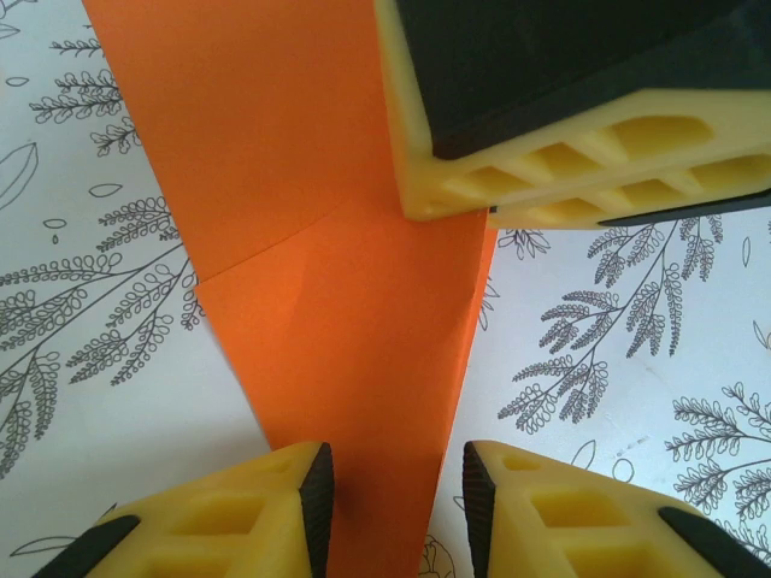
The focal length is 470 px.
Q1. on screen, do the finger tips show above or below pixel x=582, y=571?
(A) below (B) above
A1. B

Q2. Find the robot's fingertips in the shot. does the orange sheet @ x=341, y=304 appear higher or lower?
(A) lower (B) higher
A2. B

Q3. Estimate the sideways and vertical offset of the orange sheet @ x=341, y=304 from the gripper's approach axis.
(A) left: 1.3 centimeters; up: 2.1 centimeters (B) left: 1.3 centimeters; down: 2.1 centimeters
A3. A

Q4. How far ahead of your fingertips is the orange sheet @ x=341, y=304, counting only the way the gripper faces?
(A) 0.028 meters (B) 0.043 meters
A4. A

